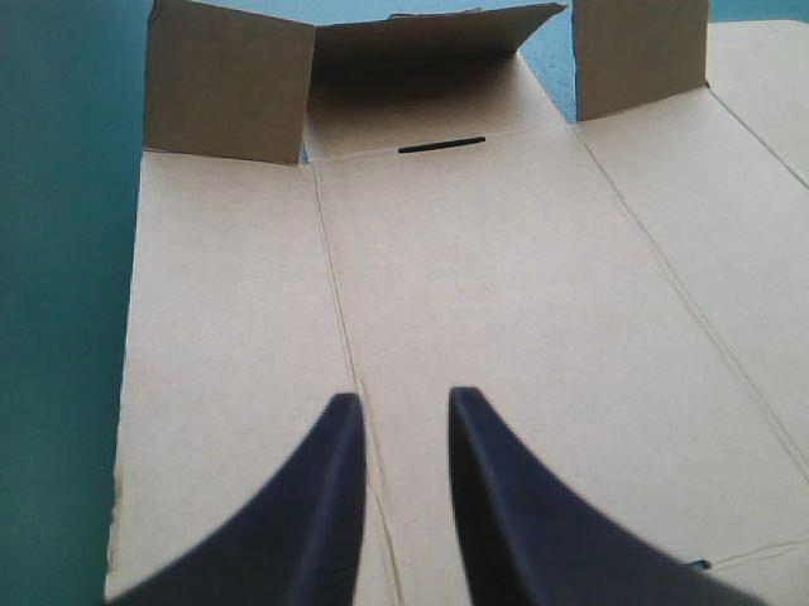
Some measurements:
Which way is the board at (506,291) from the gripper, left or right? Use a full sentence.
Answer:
To grasp the board at (506,291), the jaws have to slide right.
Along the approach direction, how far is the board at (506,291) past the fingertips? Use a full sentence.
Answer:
Along the tool axis, the board at (506,291) sits beyond the tool tip by 0.210 meters.
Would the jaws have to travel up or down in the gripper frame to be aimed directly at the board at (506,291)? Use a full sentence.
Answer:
To aim directly at the board at (506,291), the end effector must shift, in its own frame, down.
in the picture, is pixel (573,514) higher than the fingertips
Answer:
No.
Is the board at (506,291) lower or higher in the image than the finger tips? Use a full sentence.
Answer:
In the image, the board at (506,291) appears higher than the finger tips.
